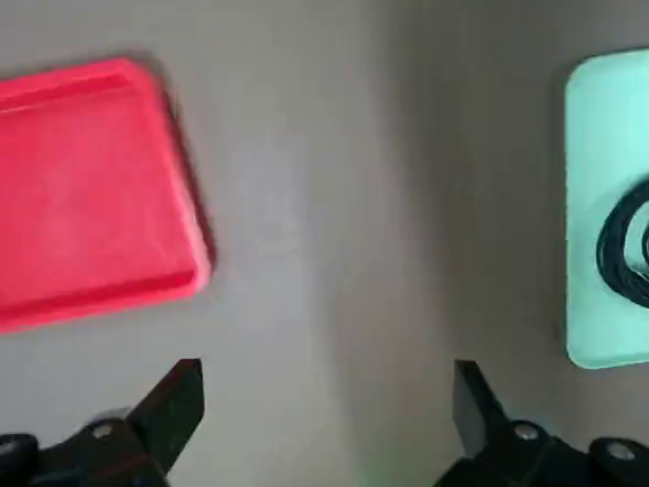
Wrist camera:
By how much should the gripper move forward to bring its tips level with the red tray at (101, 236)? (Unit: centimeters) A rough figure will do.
around 32 cm
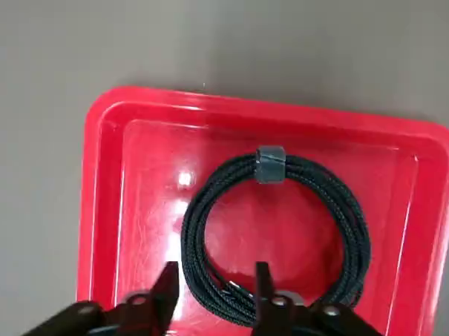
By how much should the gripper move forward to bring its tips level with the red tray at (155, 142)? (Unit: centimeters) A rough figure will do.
around 12 cm
